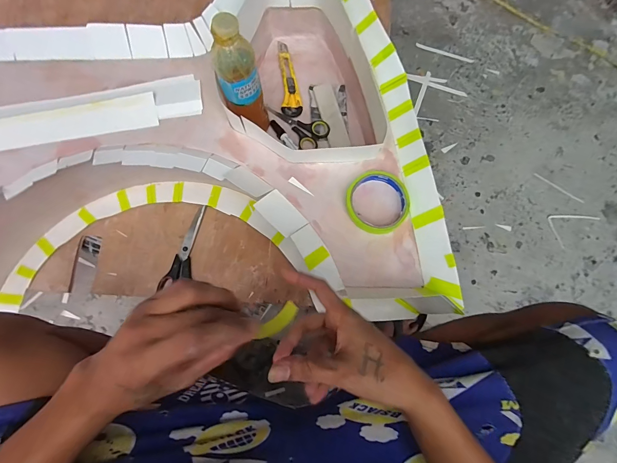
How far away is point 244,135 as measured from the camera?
19.75 inches

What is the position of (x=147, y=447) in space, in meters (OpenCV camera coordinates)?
(-0.185, 0.248, 0.362)

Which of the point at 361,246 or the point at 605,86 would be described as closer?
the point at 361,246

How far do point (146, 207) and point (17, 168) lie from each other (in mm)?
191

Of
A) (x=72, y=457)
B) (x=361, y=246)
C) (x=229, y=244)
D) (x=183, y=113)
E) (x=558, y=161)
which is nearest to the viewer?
(x=72, y=457)

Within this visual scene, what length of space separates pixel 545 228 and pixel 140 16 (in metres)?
1.151

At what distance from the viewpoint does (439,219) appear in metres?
0.434

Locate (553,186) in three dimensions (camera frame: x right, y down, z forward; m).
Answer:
(0.675, -0.124, 0.868)

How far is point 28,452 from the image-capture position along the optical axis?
0.801 ft

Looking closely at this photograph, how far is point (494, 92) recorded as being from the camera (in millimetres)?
939

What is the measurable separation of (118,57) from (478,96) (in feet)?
3.055

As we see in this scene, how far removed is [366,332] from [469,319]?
9.83 inches

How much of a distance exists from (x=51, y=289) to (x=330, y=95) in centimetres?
63.2

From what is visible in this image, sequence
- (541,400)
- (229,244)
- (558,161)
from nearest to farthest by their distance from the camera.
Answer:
(541,400), (229,244), (558,161)

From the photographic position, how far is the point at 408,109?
18.78 inches

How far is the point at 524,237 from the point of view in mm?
830

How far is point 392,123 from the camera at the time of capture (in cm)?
49.5

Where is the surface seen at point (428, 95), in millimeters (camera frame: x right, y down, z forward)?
(362, -408, 946)

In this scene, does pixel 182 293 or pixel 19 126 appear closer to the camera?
pixel 182 293

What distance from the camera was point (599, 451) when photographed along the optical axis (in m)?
0.695

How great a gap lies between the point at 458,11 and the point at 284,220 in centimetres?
102.1

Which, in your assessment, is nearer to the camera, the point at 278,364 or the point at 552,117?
the point at 278,364

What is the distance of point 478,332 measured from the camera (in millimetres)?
408
